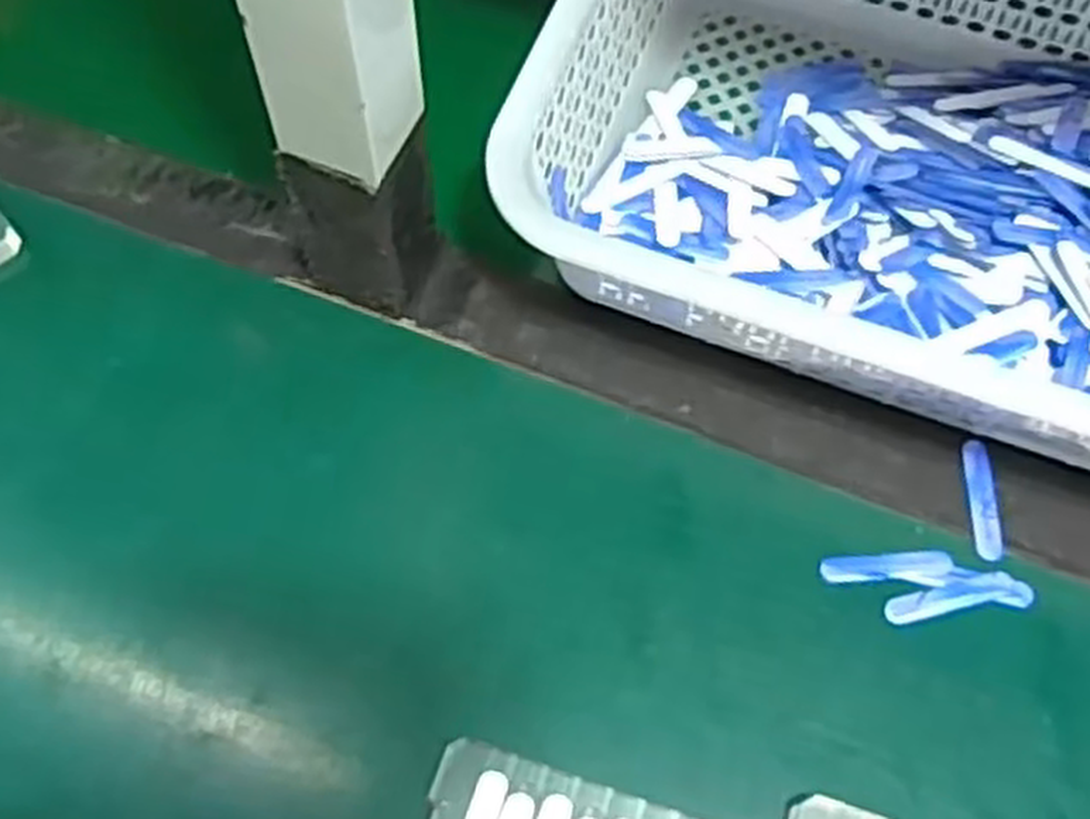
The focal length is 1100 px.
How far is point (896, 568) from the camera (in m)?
0.424
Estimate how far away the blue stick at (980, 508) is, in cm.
43.9
